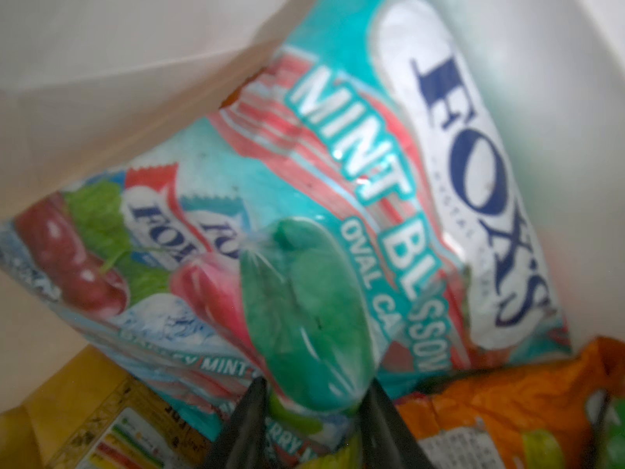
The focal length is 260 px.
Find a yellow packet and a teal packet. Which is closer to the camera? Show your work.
Yellow packet: at (65, 414), depth ≈ 8.8 cm
Teal packet: at (349, 183), depth ≈ 6.0 cm
Comparison: 6.0 < 8.8
Closer to the camera: teal packet
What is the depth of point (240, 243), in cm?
6.8
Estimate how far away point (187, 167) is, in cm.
6.5
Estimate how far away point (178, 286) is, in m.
0.07
